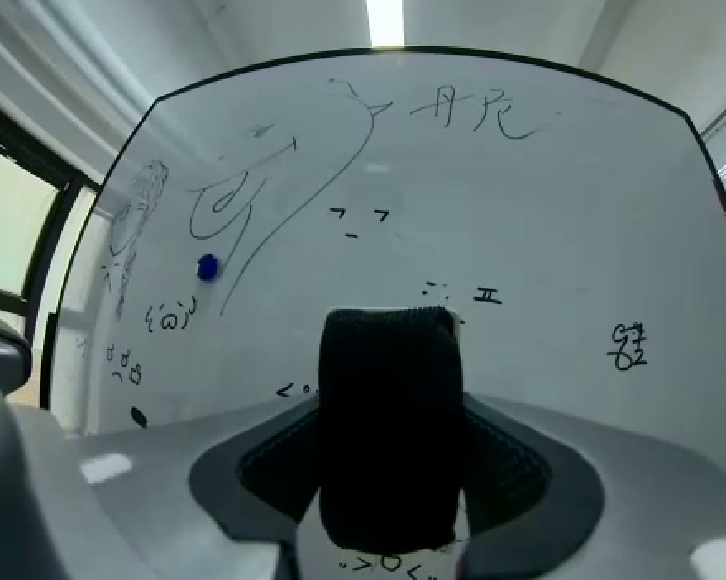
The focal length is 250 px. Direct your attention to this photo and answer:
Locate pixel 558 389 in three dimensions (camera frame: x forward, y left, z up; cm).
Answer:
(16.5, -15.9, -8.7)

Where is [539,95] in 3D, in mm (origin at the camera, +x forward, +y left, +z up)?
(233, -239, 268)

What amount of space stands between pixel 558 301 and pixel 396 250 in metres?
0.15

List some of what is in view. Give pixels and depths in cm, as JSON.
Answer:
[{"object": "eraser", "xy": [389, 427], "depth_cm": 8.8}]

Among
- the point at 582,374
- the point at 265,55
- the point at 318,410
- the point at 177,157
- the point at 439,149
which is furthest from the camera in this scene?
the point at 265,55

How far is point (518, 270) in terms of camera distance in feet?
0.64

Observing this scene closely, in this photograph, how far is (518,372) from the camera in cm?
17.7

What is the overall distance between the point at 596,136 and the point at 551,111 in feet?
0.22

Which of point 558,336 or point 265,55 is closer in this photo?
point 558,336

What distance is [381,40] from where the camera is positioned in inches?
40.96

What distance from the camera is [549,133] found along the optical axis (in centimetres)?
21.8

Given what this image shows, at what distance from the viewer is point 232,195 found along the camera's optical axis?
11.26 inches

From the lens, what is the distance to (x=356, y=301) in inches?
8.69

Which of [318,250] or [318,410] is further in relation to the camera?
[318,250]

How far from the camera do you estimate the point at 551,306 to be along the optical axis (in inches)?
7.15

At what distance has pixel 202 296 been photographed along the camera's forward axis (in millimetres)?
259

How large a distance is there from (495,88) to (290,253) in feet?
1.13

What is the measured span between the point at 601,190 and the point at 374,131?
27.4 centimetres
